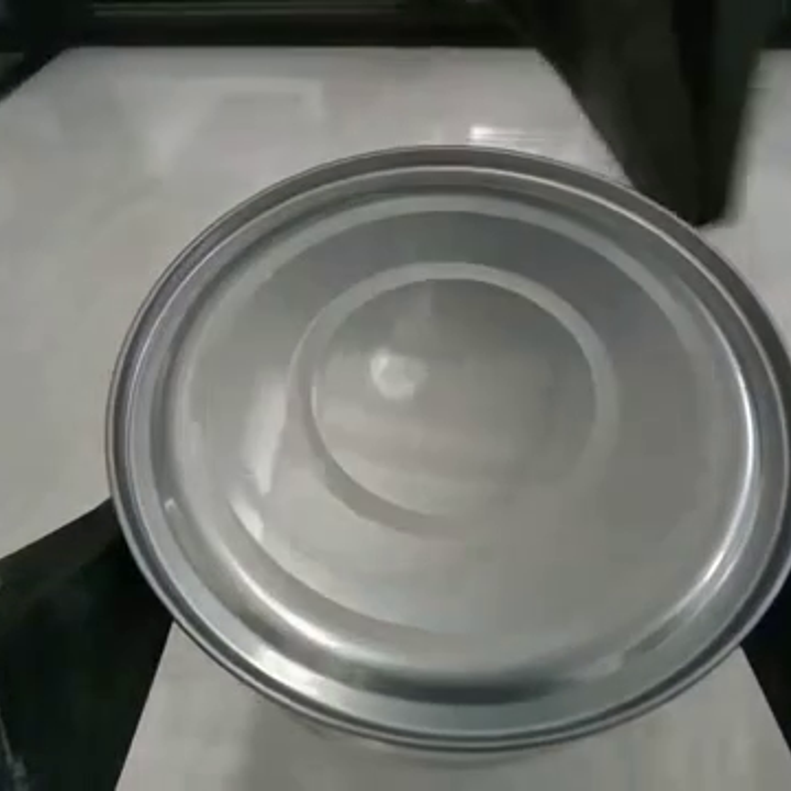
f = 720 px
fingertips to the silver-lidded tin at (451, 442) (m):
0.022
